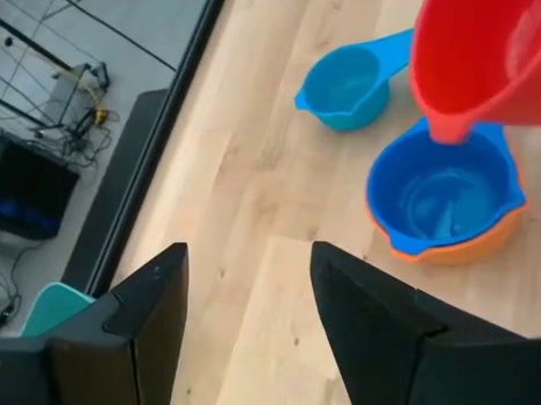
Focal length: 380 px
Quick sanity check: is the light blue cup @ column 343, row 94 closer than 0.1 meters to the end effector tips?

No.

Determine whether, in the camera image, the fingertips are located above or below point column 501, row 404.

Above.

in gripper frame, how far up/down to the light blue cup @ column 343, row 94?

Up 0.027 meters.

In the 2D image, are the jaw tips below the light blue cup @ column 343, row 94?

Yes.

